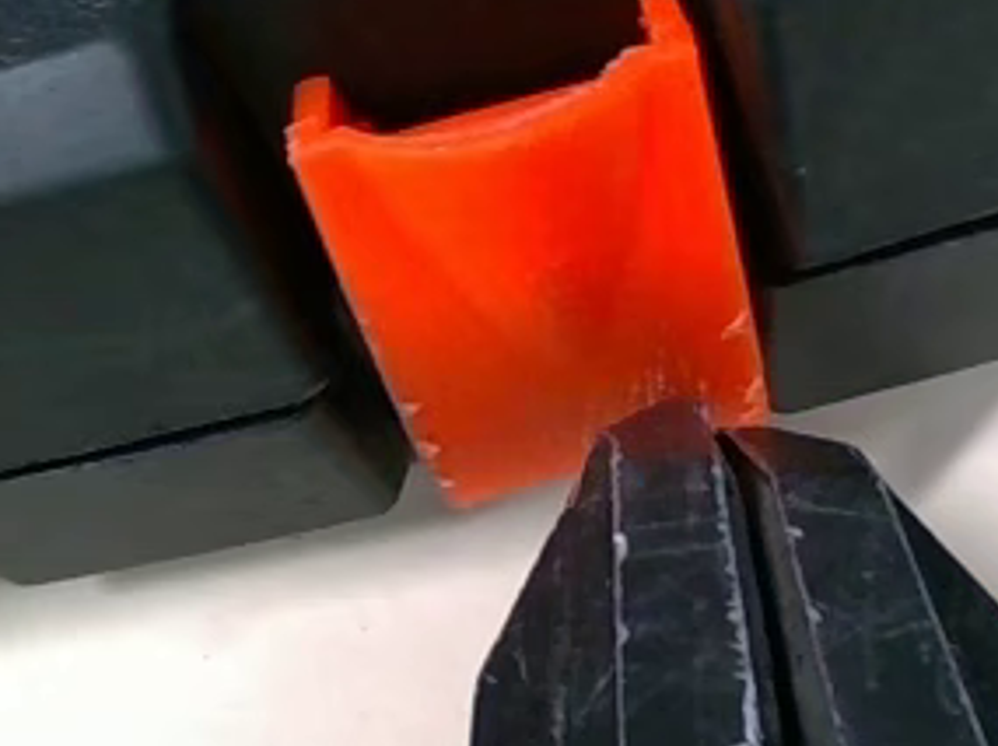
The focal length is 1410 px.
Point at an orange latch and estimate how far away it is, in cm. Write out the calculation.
Pixel: (537, 274)
Endpoints: (348, 303), (730, 200)
Apparent size = sqrt((730 - 348)^2 + (303 - 200)^2) = 396 px
Real size: about 2.4 cm
Distance = focal length * real size / apparent size = 1410 * 2.4 / 396 = 8.5 cm
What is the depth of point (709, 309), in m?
0.094
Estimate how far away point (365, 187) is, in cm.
8.0
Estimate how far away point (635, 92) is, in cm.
7.9
